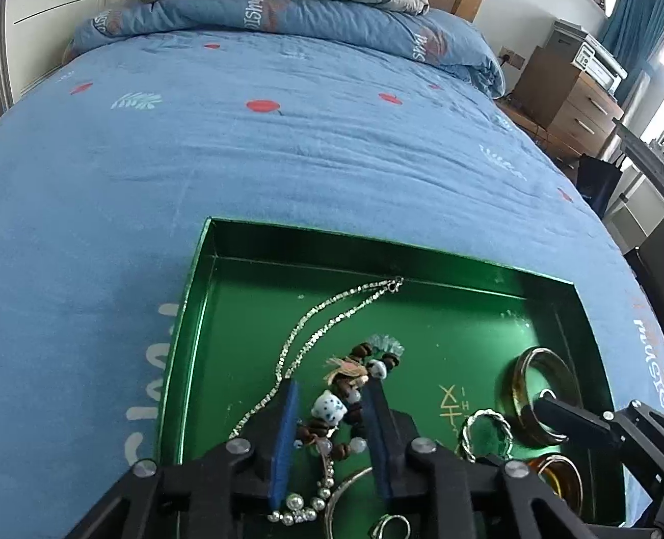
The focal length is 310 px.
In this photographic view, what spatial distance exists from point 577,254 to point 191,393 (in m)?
0.47

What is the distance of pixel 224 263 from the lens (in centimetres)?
18.6

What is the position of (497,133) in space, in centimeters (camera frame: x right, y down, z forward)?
(36.2, -31.1, 57.7)

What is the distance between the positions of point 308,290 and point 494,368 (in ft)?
0.45

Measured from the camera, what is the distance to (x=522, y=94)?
4.376ft

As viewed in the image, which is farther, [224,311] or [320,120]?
[320,120]

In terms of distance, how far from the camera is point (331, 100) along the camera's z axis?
0.41 meters

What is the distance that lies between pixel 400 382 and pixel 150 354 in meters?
0.14

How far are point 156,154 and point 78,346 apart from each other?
19.3cm

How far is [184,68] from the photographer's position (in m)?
0.43

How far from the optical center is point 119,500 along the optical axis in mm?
46

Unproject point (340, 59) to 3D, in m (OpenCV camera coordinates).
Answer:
(0.019, -0.497, 0.617)

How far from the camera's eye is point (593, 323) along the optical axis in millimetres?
257

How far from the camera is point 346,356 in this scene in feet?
0.55

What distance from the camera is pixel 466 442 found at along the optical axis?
148 millimetres

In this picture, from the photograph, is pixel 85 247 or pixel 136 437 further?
pixel 85 247

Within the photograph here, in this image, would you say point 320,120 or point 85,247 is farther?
point 320,120
